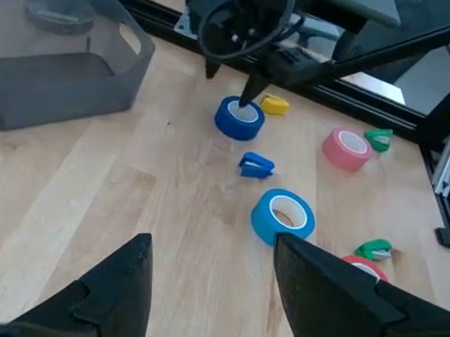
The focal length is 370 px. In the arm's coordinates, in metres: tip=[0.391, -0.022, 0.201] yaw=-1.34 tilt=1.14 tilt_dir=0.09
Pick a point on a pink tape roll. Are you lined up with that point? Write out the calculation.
Pink tape roll: at (346, 147)
Spot straight below the gripper: below the picture
Gap right in the picture ≈ 0.271 m
Gap up in the picture ≈ 0.309 m
Picture right, in the arm's axes = (cos(yaw), sin(yaw)) = (cos(-1.34), sin(-1.34)) = (0.229, -0.973)
Picture up, in the arm's axes = (-sin(yaw), cos(yaw)) = (0.973, 0.229)
Move = gap right · picture right + gap up · picture up = 0.271 · (0.229, -0.973) + 0.309 · (0.973, 0.229) = (0.363, -0.193) m
New position = tip + move = (0.391, -0.022) + (0.363, -0.193) = (0.754, -0.215) m
Length of the move = √(0.363² + (-0.193)²) = 0.411 m
Lined up (within 0.02 m)? 0.411 ≥ 0.02, so no
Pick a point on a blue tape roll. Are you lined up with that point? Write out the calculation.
Blue tape roll: at (280, 200)
Spot straight below the gripper: below the picture
Gap right in the picture ≈ 0.153 m
Gap up in the picture ≈ 0.195 m
Picture right, in the arm's axes = (cos(yaw), sin(yaw)) = (cos(-1.34), sin(-1.34)) = (0.229, -0.973)
Picture up, in the arm's axes = (-sin(yaw), cos(yaw)) = (0.973, 0.229)
Move = gap right · picture right + gap up · picture up = 0.153 · (0.229, -0.973) + 0.195 · (0.973, 0.229) = (0.225, -0.104) m
New position = tip + move = (0.391, -0.022) + (0.225, -0.104) = (0.616, -0.126) m
Length of the move = √(0.225² + (-0.104)²) = 0.248 m
Lined up (within 0.02 m)? 0.248 ≥ 0.02, so no
